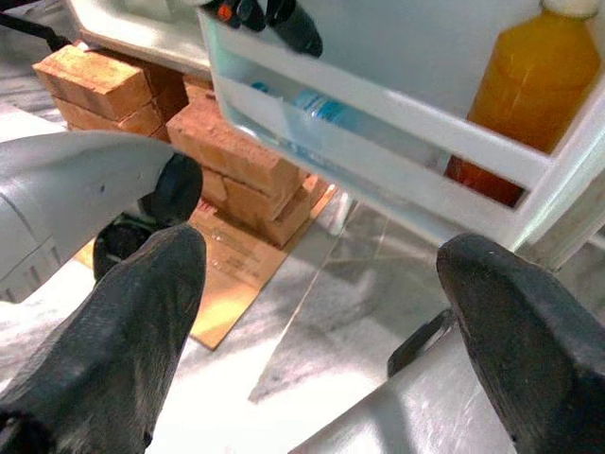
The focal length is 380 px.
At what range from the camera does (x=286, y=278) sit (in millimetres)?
731

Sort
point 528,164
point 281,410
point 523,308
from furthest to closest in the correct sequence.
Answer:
point 281,410 → point 528,164 → point 523,308

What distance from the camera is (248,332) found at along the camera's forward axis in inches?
26.52

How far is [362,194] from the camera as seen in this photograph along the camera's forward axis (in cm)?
34.8

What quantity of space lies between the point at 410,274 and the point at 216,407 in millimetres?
408

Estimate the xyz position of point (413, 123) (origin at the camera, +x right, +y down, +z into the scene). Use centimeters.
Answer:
(8.2, -7.2, 27.7)

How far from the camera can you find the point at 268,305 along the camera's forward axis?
0.70 meters

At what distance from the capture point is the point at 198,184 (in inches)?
17.63

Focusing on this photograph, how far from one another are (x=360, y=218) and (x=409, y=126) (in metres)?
0.52

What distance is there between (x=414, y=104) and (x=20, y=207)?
0.27m

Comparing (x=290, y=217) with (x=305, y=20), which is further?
(x=290, y=217)

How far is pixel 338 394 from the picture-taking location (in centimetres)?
59.6

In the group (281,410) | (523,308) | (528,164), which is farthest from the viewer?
(281,410)

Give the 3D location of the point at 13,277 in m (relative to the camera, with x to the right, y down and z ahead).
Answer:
(-0.184, 0.035, 0.242)

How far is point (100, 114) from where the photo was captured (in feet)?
2.51

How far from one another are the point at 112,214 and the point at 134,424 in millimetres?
304

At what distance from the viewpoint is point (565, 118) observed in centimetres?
23.4

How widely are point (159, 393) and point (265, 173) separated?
1.776 feet

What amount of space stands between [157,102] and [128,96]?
0.217 ft

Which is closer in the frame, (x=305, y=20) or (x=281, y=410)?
(x=305, y=20)

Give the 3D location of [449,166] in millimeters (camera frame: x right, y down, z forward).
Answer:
(112, -42, 286)

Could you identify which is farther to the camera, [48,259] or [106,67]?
[106,67]

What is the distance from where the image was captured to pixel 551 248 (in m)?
0.35
